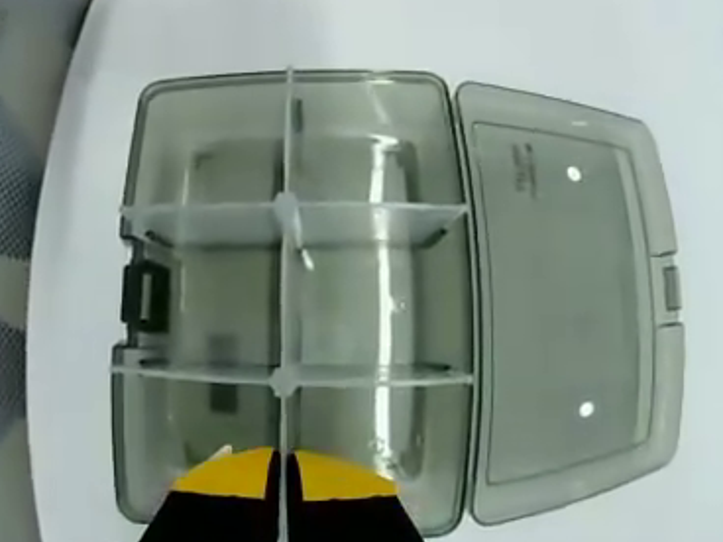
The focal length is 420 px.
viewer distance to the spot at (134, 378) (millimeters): 122
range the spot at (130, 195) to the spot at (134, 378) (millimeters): 63
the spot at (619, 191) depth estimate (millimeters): 163
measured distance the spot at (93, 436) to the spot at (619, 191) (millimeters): 265
